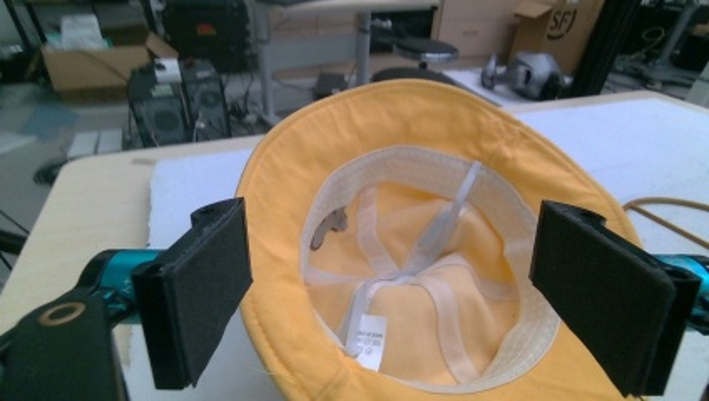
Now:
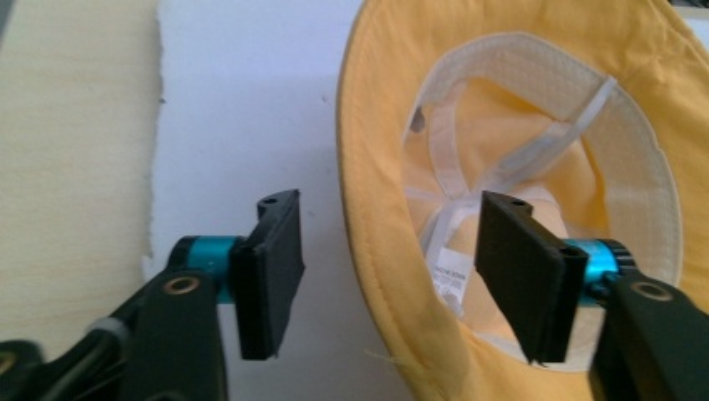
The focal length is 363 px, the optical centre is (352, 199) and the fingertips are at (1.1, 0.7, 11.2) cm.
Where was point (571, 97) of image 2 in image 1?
[454, 182]
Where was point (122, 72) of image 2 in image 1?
[122, 231]
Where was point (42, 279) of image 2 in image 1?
out of view
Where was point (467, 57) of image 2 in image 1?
[359, 169]
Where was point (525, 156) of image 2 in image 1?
[434, 232]
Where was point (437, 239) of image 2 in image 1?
[357, 309]
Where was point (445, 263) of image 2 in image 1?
[366, 327]
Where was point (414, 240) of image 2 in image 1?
[304, 297]
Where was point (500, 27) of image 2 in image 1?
[379, 145]
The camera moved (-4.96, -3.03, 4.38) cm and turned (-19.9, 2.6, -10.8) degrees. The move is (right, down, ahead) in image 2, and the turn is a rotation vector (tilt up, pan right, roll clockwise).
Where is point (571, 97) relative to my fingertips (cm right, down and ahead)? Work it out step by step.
Match in image 1: (454, 182)
Lens distortion: small
Without the rotation = (454, 182) rotated by (19.9, -2.6, 10.8) degrees = (457, 70)
Shift in x = 457 - 571 = -114 px
Pixels from centre = 457 - 352 = 105 px
Depth = (focal length × move right - pixels from centre × move ahead) / shift = (363 × (-4.96) - 105 × 4.38) / (-114) = (-1800.48 - 459.9) / (-114) = -2260.38 / (-114) = 19.8 cm
Right of the camera = (x - centre x) × depth / focal length = (571 - 352) × 19.8 / 363 = 11.9 cm
Down from the camera = (y - centre y) × depth / focal length = (97 - 199) × 19.8 / 363 = -5.6 cm
From the fingertips = (right, down, depth) - fingertips = (11.9, -5.6, 19.8) - (1.1, 0.7, 11.2) = (10.8, -6.3, 8.6) cm
Between the fingers? no
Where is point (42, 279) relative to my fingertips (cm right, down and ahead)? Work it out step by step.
Match in image 1: out of view, so can't triangulate
Depth ≈ 16.0 cm
Right of the camera ≈ -13.8 cm
Down from the camera ≈ 3.6 cm
From the fingertips = (right, down, depth) - fingertips = (-13.8, 3.6, 16.0) - (1.1, 0.7, 11.2) = (-14.9, 2.9, 4.8) cm
Between the fingers? no
